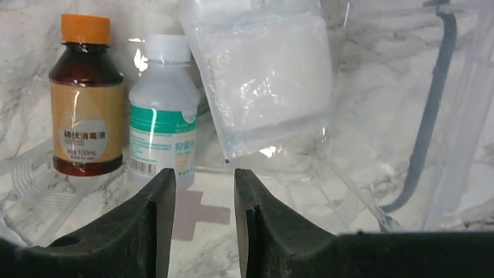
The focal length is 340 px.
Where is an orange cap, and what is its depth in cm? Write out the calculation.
Location: (79, 28)
Opposite edges: (62, 27), (110, 31)
Size in the image = √((110 - 62)² + (31 - 27)²) = 48 px
Real size ≈ 2.7 cm
Depth = focal length · real size / size in the image = 340 · 2.7 / 48 = 19.1 cm
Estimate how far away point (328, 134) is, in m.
0.255
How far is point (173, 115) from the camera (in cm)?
20.5
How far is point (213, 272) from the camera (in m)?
0.288
